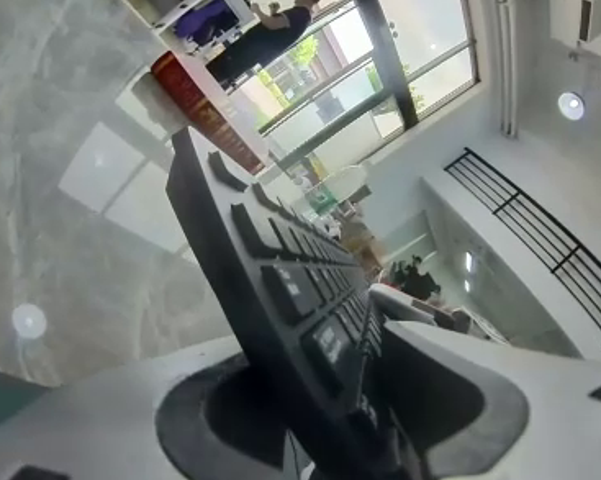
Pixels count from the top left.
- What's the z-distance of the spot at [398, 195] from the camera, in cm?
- 446.8 centimetres.
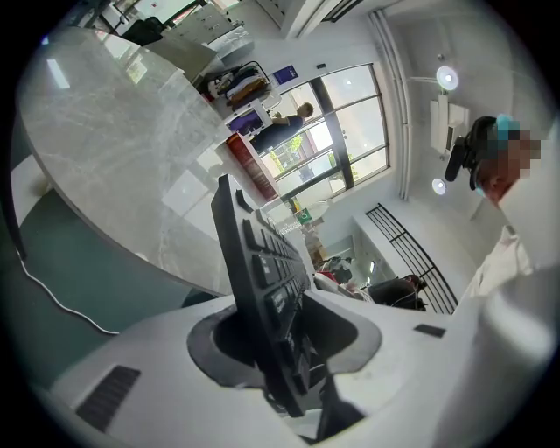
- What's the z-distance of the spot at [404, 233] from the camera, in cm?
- 338.6 centimetres.
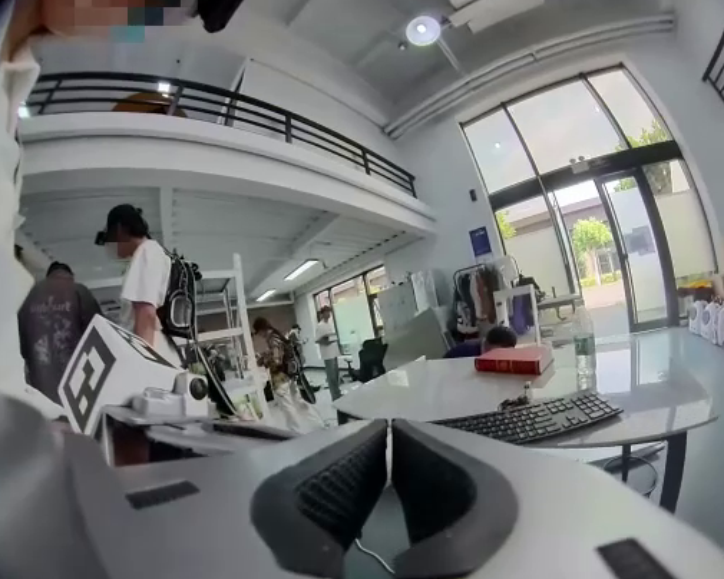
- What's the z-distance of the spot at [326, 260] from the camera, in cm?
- 480.5 centimetres.
